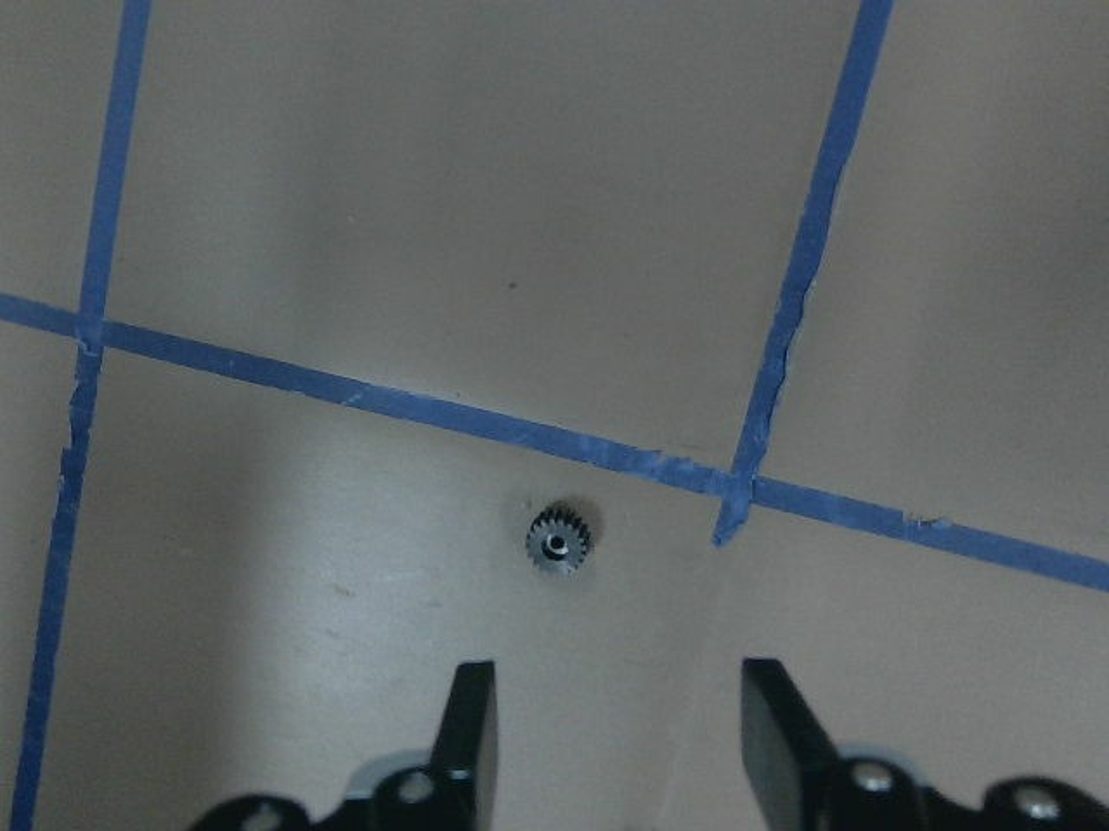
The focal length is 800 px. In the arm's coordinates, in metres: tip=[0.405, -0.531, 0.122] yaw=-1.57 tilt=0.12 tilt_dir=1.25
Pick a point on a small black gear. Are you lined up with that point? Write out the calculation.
Small black gear: at (560, 537)
Spot straight below the gripper: (633, 560)
Gap right in the image ≈ -0.025 m
Gap up in the image ≈ 0.009 m
Image right, in the arm's axes = (cos(yaw), sin(yaw)) = (cos(-1.57), sin(-1.57)) = (0.001, -1.000)
Image up, in the arm's axes = (-sin(yaw), cos(yaw)) = (1.000, 0.001)
Move = gap right × image right + gap up × image up = -0.025 × (0.001, -1.000) + 0.009 × (1.000, 0.001) = (0.009, 0.025) m
New position = tip + move = (0.405, -0.531) + (0.009, 0.025) = (0.414, -0.506) m
Length of the move = √(0.009² + 0.025²) = 0.027 m
Lined up (within 0.02 m)? 0.027 ≥ 0.02, so no
